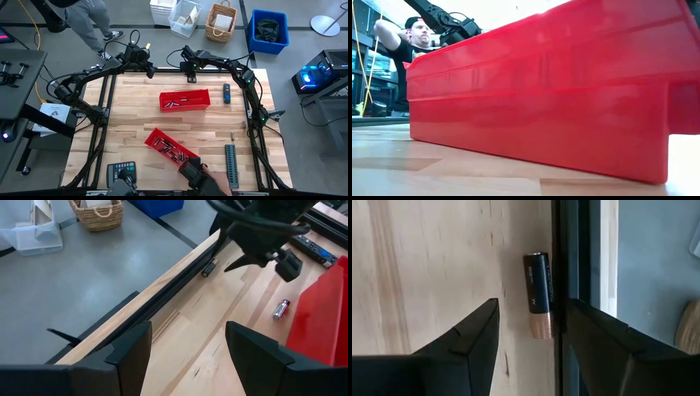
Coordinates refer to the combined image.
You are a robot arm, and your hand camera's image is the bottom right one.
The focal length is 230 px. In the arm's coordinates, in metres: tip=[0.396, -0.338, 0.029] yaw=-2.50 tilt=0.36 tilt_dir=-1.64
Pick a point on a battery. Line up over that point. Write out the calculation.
Battery: pixel (539, 294)
Where the gripper would land: (523, 296)
Offset right in the picture ~ 0.007 m
Offset up in the picture ~ 0.002 m
Picture right, in the arm's axes = (cos(yaw), sin(yaw)) = (cos(-2.50), sin(-2.50)) = (-0.801, -0.598)
Picture up, in the arm's axes = (-sin(yaw), cos(yaw)) = (0.598, -0.801)
Move = offset right * picture right + offset up * picture up = 0.007 * (-0.801, -0.598) + 0.002 * (0.598, -0.801) = (-0.004, -0.006) m
Goal = tip + move = (0.396, -0.338) + (-0.004, -0.006) = (0.392, -0.344) m
Length of the move = sqrt((-0.004)**2 + (-0.006)**2) = 0.007 m
Lined up already (within 0.02 m)? 0.007 < 0.02, so yes
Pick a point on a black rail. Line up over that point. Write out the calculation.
Black rail: pixel (560, 233)
Where the gripper would land: (523, 296)
Offset right in the picture ~ 0.021 m
Offset up in the picture ~ 0.037 m
Picture right, in the arm's axes = (cos(yaw), sin(yaw)) = (cos(-2.50), sin(-2.50)) = (-0.801, -0.598)
Picture up, in the arm's axes = (-sin(yaw), cos(yaw)) = (0.598, -0.801)
Move = offset right * picture right + offset up * picture up = 0.021 * (-0.801, -0.598) + 0.037 * (0.598, -0.801) = (0.005, -0.042) m
Goal = tip + move = (0.396, -0.338) + (0.005, -0.042) = (0.401, -0.380) m
Length of the move = sqrt(0.005**2 + (-0.042)**2) = 0.042 m
Lined up already (within 0.02 m)? 0.042 >= 0.02, so no
